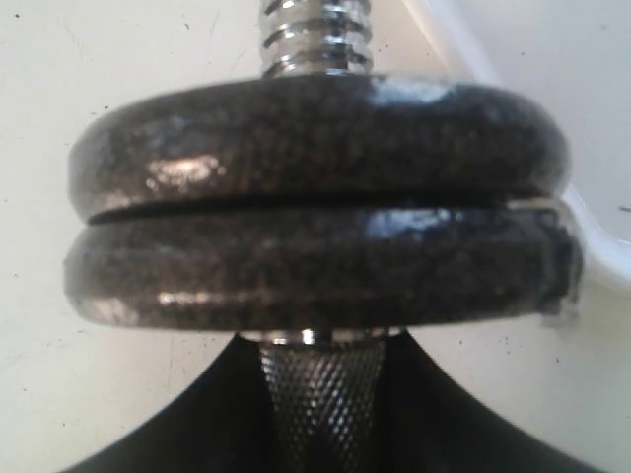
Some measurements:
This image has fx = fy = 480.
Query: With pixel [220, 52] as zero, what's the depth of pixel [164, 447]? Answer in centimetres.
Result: about -10.6 cm
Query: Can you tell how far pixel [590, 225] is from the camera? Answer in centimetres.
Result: about 16.2 cm
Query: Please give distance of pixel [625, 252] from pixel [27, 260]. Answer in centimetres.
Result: about 19.9 cm
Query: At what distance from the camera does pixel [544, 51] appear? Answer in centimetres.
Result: about 17.7 cm
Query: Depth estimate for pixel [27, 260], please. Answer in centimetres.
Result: about 16.4 cm
